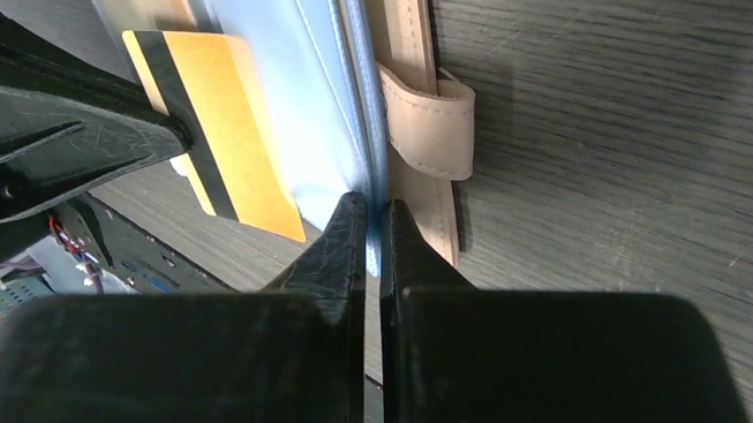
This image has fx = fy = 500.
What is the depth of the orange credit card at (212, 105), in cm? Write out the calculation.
True size ~ 8.2 cm
Edges: (179, 31), (268, 230)
Apparent size = sqrt((268 - 179)**2 + (230 - 31)**2) = 218 px
Depth = focal length * true size / apparent size = 500 * 8.2 / 218 = 18.8 cm
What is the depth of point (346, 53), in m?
0.123
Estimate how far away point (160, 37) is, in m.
0.163
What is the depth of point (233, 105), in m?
0.166
